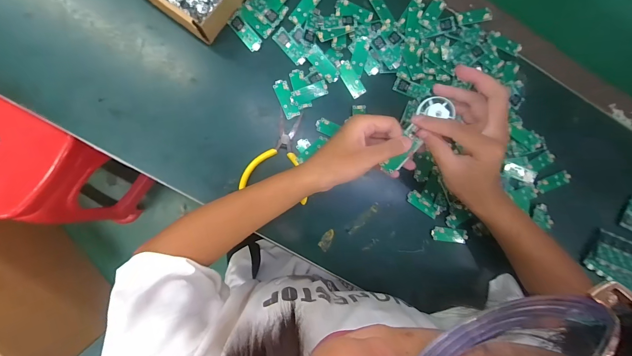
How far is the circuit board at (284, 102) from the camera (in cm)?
39.3
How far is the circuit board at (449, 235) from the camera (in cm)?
42.0
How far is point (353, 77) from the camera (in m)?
0.401
